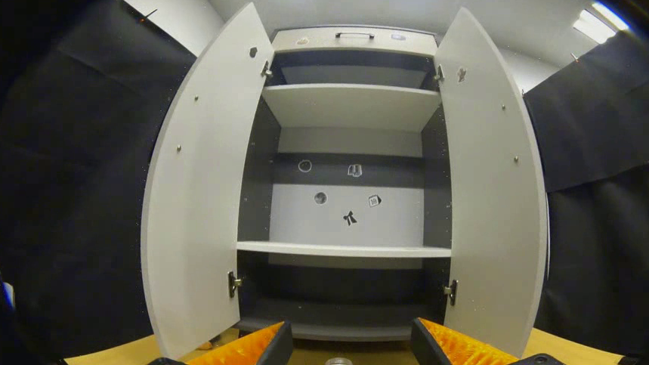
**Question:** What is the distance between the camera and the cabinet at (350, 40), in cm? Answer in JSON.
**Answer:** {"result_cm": 59.0}

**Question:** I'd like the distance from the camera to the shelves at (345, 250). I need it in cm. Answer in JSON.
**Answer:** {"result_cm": 42.7}

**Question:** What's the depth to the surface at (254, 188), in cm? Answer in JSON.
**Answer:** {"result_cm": 58.8}

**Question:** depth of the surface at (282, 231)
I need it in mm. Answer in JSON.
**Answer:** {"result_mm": 710}

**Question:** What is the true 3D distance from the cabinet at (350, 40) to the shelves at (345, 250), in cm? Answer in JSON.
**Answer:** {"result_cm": 63.8}

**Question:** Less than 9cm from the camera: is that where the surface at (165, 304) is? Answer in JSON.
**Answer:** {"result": false}

